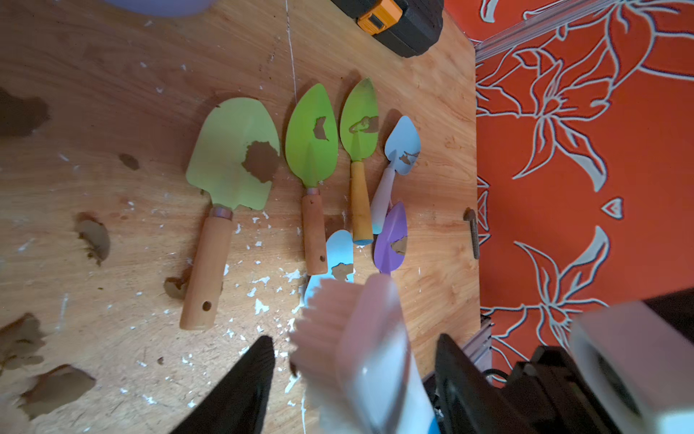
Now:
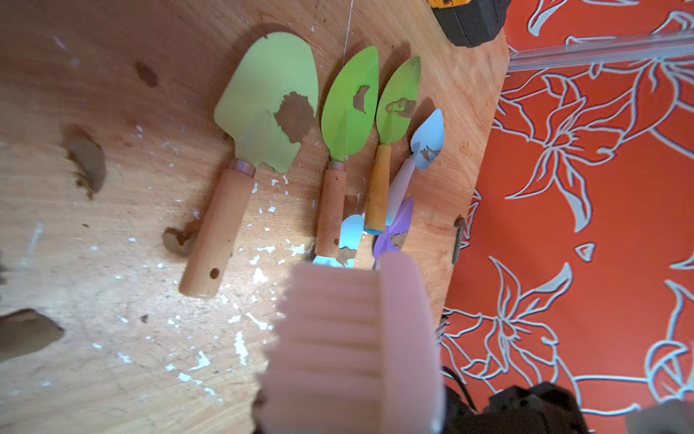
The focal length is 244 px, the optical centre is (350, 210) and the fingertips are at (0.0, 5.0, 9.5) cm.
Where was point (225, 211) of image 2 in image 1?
[208, 253]
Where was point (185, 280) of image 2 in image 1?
[183, 317]
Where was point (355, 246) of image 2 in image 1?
[350, 261]
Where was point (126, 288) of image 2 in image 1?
[141, 335]
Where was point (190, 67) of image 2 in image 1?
[162, 147]
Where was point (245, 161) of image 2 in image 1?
[222, 208]
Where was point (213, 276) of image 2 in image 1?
[205, 308]
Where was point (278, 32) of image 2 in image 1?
[229, 99]
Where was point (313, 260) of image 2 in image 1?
[309, 282]
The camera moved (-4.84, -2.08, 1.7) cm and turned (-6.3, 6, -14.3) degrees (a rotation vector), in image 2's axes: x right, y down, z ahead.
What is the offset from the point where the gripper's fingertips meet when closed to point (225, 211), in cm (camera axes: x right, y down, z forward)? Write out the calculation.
In image 1: (208, 253)
Lens distortion: small
With the camera's turn undone = (208, 253) rotated by (6.3, -6, 14.3) degrees = (169, 186)
Shift in x = 169 - 225 = -56 px
Pixels from centre = 169 - 350 = -181 px
Depth = (focal length * move right - pixels from centre * move ahead) / shift = (244 * (-4.84) - (-181) * 1.7) / (-56) = (-1180.96 - (-307.7)) / (-56) = -873.26 / (-56) = 15.6 cm
Right of the camera = (x - centre x) * depth / focal length = (225 - 350) * 15.6 / 244 = -8.0 cm
Down from the camera = (y - centre y) * depth / focal length = (211 - 210) * 15.6 / 244 = 0.1 cm
Offset = (right, down, depth) - fingertips = (-8.0, 0.1, 15.6) - (0.0, 5.0, 9.5) = (-8.0, -4.9, 6.1) cm
Would closing now pinch that exact spot? no
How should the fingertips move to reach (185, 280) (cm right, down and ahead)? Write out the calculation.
In image 1: (183, 317)
Lens distortion: small
With the camera's turn undone = (183, 317) rotated by (6.3, -6, 14.3) degrees = (129, 245)
Shift in x = 129 - 185 = -56 px
Pixels from centre = 129 - 350 = -221 px
Depth = (focal length * move right - pixels from centre * move ahead) / shift = (244 * (-4.84) - (-221) * 1.7) / (-56) = (-1180.96 - (-375.7)) / (-56) = -805.26 / (-56) = 14.4 cm
Right of the camera ≈ -9.8 cm
Down from the camera ≈ 3.9 cm
Offset = (right, down, depth) - fingertips = (-9.8, 3.9, 14.4) - (0.0, 5.0, 9.5) = (-9.8, -1.1, 4.9) cm
Would closing now pinch that exact spot? no
